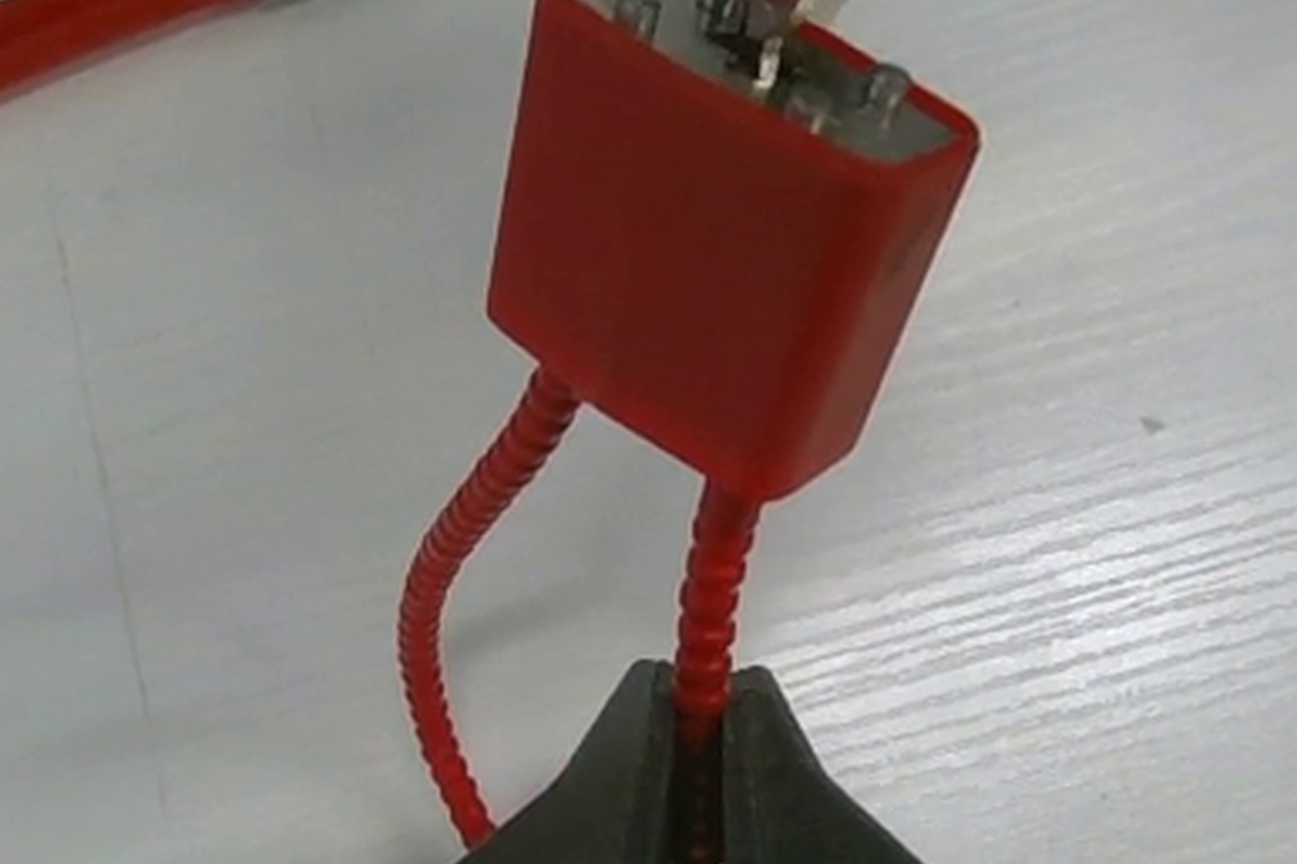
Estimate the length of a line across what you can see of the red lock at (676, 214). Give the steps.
Real size ~ 3.3 cm
Edges: (514, 146), (907, 312)
Size in pixels = sqrt((907 - 514)**2 + (312 - 146)**2) = 427 px
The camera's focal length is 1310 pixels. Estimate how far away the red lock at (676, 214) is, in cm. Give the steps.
Depth = focal length * real size / size in pixels = 1310 * 3.3 / 427 = 10.1 cm
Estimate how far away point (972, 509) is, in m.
0.216
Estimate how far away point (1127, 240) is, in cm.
22.6
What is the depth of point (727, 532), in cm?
11.1
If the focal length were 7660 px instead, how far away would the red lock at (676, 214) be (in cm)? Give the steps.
Depth = focal length * real size / size in pixels = 7660 * 3.3 / 427 = 59.2 cm
